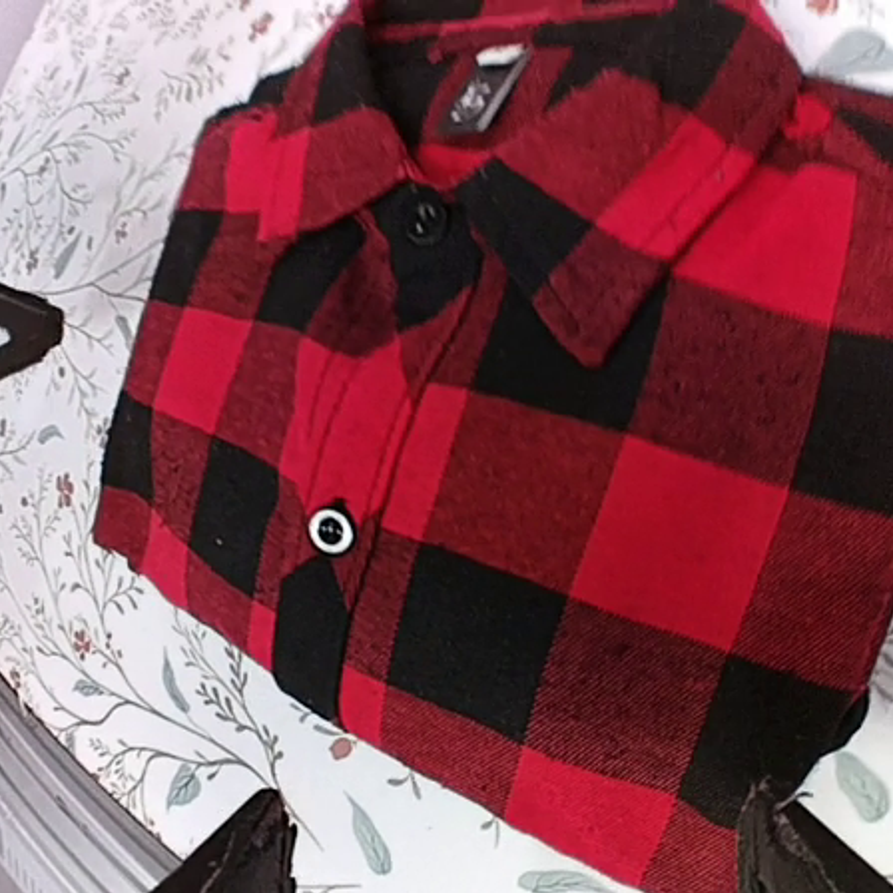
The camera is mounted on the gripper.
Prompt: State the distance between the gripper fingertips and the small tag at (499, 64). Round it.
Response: I estimate 0.19 meters.

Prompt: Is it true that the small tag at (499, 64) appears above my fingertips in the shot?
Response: Yes.

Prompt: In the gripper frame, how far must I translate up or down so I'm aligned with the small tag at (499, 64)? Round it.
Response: Move the gripper 0.12 meters up.

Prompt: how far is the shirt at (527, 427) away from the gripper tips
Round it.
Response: I estimate 0.09 meters.

